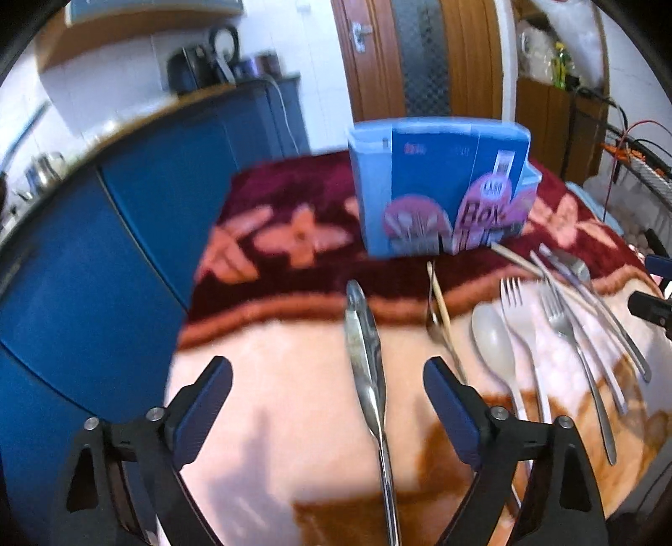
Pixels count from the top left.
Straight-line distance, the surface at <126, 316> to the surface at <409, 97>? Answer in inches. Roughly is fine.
60 in
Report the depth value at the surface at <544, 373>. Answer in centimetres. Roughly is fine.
13 cm
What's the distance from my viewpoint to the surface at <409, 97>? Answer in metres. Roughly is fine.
1.07 m
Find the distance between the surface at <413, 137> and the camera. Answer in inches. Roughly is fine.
6 in
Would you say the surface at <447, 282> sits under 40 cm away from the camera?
yes
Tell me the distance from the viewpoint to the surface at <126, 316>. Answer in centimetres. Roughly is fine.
45 cm
